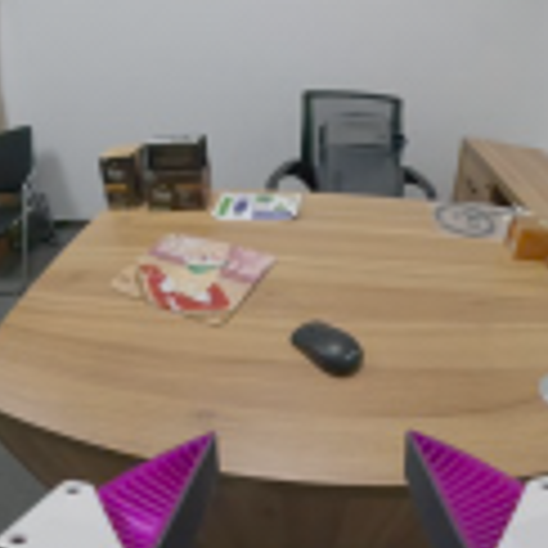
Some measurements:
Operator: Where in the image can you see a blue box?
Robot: not visible
Operator: Guess how far the spot at (x=285, y=150) is from the lens. (in centimeters) Roughly is fine. Don't use digits.
Robot: two hundred six centimetres
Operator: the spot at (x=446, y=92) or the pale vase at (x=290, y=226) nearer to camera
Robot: no pale vase in view
Operator: Give the pixel coordinates of the large wooden table.
Robot: (x=128, y=375)
Operator: What's the camera's distance to the dark mouse in centimeters? Roughly is fine. Don't use digits.
Robot: fifty-two centimetres
Operator: Give the depth of the black office chair at (x=361, y=141) relative to the camera. (in centimeters) Roughly is fine. Don't use digits.
Robot: one hundred forty-seven centimetres
